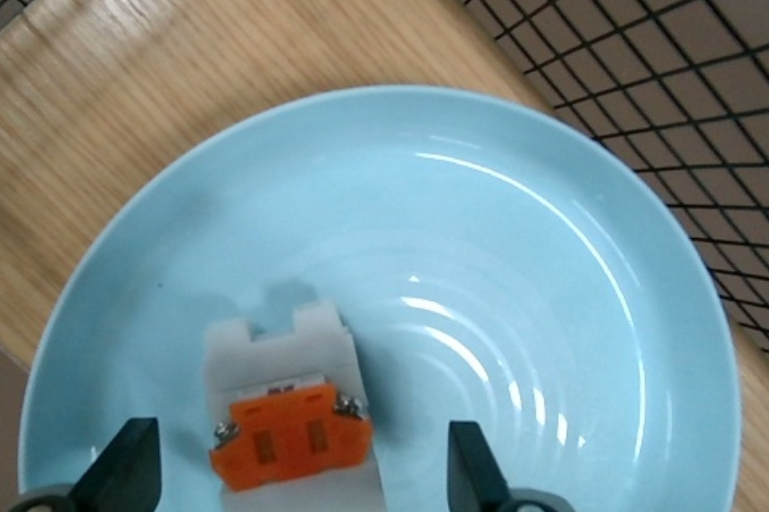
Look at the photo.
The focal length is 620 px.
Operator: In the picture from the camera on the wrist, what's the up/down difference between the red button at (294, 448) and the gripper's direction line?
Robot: Up: 0.7 in
